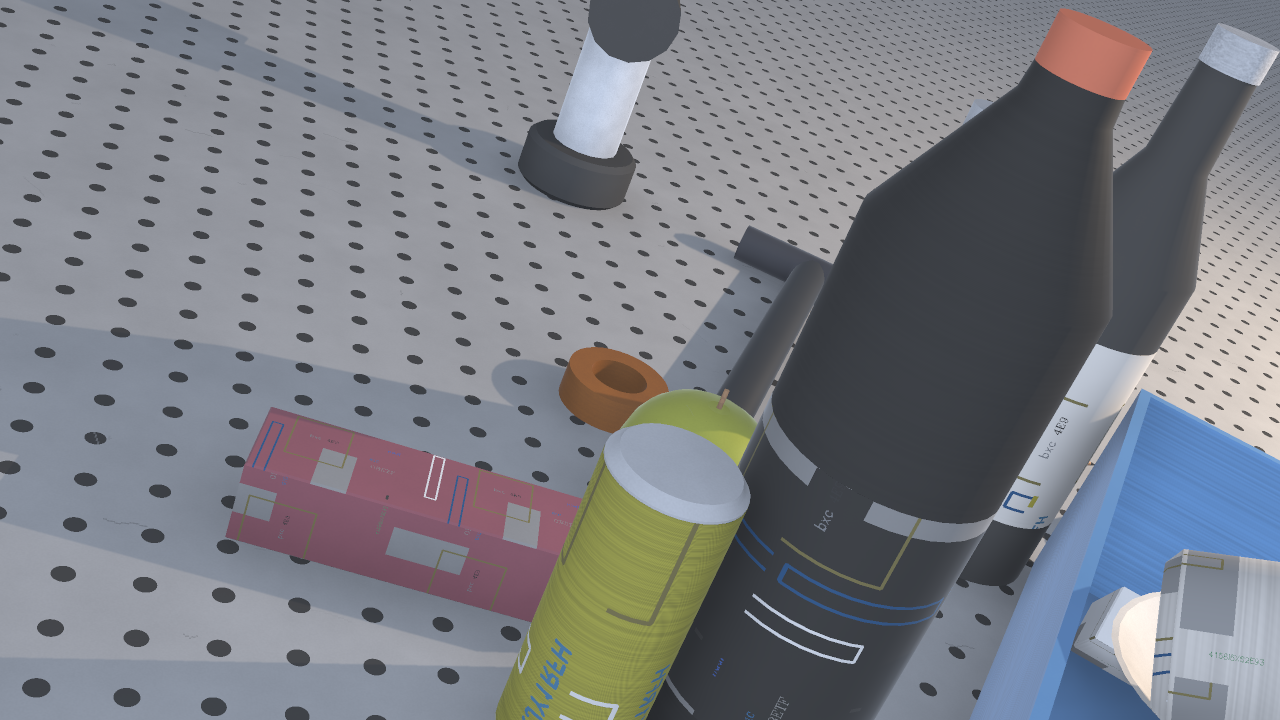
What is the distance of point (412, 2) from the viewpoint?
125.8 cm

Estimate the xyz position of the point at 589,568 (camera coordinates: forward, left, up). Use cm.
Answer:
(46.3, 1.7, -7.0)

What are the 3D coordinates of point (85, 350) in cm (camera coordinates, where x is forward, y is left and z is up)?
(63.0, 25.5, 0.4)

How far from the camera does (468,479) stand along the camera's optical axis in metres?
0.58

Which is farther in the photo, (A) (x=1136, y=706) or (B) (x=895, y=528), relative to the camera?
(A) (x=1136, y=706)

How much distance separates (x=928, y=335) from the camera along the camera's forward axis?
41.9cm

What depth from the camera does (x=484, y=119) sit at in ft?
3.50

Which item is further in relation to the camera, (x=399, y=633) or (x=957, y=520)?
(x=399, y=633)

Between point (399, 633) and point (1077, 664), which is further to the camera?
point (1077, 664)

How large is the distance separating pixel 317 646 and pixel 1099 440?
0.41 m

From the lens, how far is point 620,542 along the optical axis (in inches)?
17.81

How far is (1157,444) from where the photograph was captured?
2.362 ft

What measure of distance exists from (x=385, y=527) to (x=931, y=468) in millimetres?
230

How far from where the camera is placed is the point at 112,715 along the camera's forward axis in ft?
1.51

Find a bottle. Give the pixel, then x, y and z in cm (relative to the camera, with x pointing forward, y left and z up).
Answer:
[916, 396], at (42.7, -8.6, -1.1)

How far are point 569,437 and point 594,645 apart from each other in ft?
0.82

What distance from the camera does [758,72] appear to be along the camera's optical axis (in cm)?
147.9

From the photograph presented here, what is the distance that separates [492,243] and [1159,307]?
413 mm
